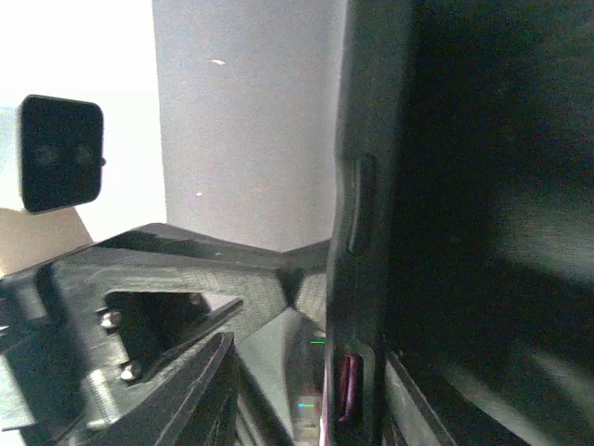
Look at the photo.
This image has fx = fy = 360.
Q: Range to the point at x=454, y=200? Reply in plain English.
A: The point at x=454, y=200 lies at roughly 9.2 centimetres from the camera.
Q: Which is farther away in this picture, the point at x=244, y=285 or the point at x=535, y=284? Reply in plain English.
A: When the point at x=244, y=285 and the point at x=535, y=284 are compared by camera distance, the farther is the point at x=244, y=285.
Q: Estimate the distance from the camera to the point at x=528, y=168. Reply in plain English.
A: The scene depth at the point at x=528, y=168 is 7.5 centimetres.
Q: Are the camera and the point at x=484, y=147 less than 20 centimetres apart?
A: yes
Q: Estimate the distance from the camera to the point at x=484, y=295. Reply in plain English.
A: The distance between the lens and the point at x=484, y=295 is 8.7 centimetres.
Q: what is distance of the point at x=350, y=111 to the camera
Reply in plain English.
A: The point at x=350, y=111 lies at roughly 8.5 centimetres from the camera.
